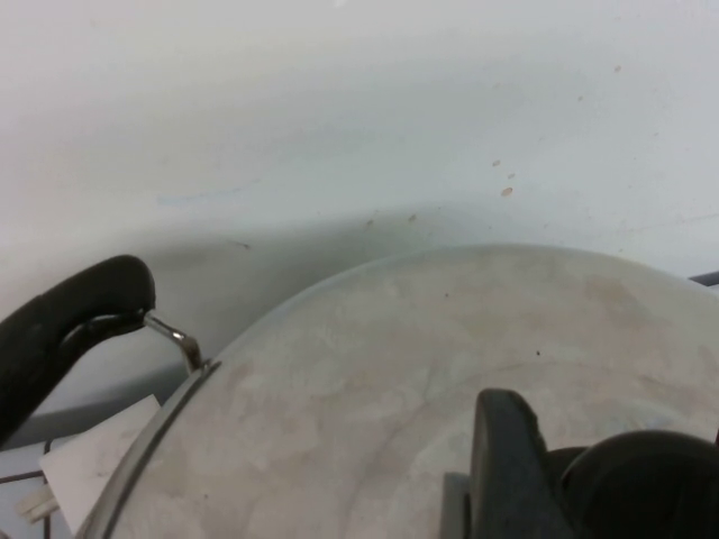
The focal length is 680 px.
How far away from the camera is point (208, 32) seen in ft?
0.689

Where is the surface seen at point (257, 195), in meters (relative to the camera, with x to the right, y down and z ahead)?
(-0.038, -0.033, 0.267)

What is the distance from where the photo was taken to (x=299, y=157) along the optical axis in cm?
25.4

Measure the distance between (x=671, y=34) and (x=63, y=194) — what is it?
22.8 centimetres

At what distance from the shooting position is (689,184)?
32.7 cm

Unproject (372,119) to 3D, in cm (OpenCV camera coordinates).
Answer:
(0.6, -5.8, 24.7)

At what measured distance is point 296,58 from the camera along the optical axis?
0.724 feet

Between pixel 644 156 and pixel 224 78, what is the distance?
0.188m

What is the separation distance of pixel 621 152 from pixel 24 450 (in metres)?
0.302

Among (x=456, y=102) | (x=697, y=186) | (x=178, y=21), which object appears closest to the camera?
(x=178, y=21)

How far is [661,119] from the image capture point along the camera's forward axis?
0.931ft

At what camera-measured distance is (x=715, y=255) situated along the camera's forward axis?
15.10 inches

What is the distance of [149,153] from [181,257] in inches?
2.34

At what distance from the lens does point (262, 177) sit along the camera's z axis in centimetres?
25.9

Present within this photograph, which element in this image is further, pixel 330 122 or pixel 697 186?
pixel 697 186

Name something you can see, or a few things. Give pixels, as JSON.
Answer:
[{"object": "lid", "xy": [371, 382]}, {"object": "knob", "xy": [652, 482]}]

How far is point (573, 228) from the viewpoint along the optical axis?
33.4cm

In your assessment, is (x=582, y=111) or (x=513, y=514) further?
(x=582, y=111)
